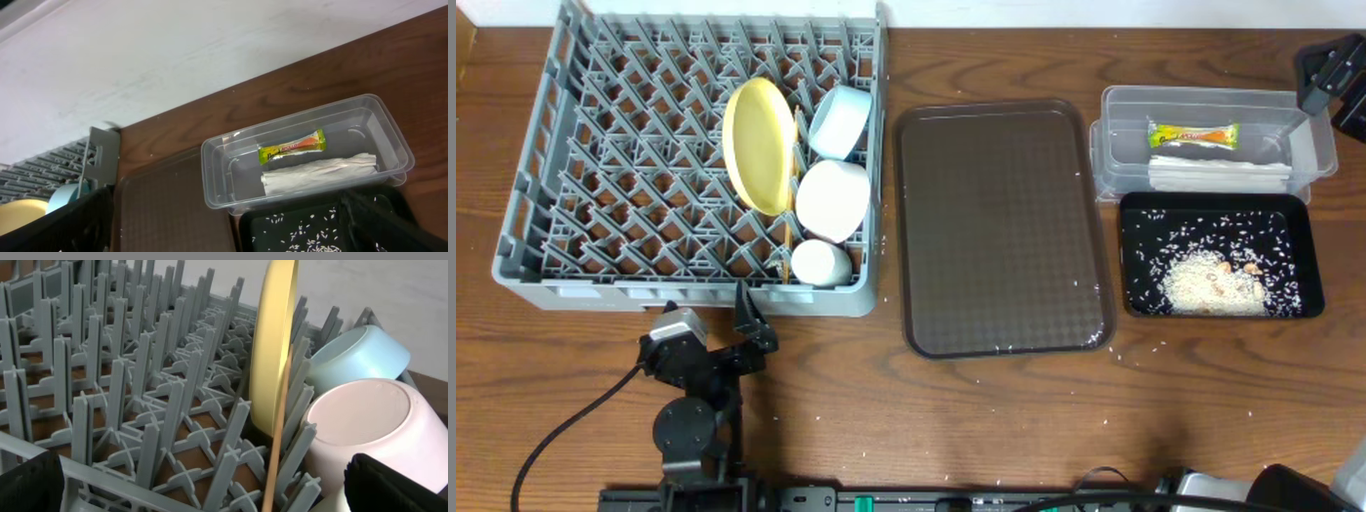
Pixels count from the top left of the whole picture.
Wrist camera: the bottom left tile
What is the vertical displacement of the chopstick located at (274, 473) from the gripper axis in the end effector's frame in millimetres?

down: 129

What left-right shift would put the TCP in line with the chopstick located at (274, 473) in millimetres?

right: 58

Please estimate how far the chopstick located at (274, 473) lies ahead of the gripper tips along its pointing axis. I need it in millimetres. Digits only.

122

